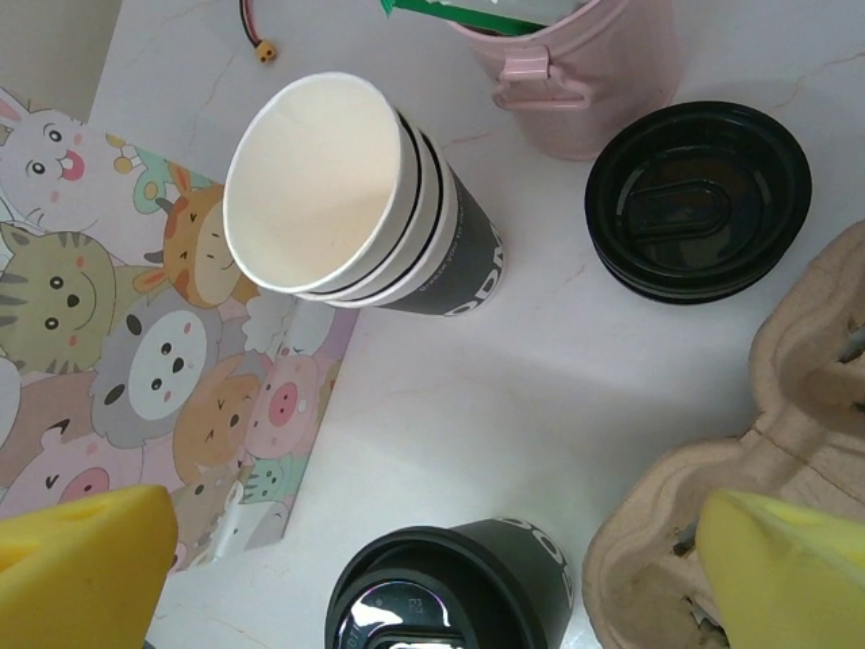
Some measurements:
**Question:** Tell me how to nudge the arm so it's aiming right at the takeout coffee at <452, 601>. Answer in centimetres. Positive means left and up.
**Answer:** -0.5, -8.8

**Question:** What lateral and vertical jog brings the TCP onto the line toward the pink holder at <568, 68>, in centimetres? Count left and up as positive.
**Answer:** -5.4, 6.9

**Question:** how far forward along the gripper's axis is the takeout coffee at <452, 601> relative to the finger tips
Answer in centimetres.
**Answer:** 4.6

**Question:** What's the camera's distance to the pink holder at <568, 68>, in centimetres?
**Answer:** 21.7

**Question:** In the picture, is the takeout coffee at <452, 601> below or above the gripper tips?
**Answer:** below

